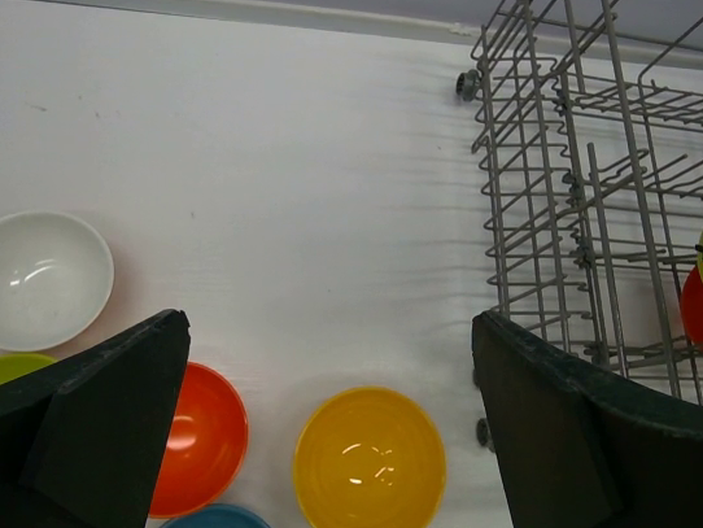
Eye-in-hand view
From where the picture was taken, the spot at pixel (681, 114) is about 61.2 cm away.
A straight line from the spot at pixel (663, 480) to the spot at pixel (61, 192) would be 52.5 cm long.
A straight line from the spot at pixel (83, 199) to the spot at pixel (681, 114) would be 68.0 cm long.
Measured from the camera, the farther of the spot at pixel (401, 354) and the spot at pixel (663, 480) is the spot at pixel (401, 354).
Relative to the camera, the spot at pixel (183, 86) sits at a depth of 53.3 cm.
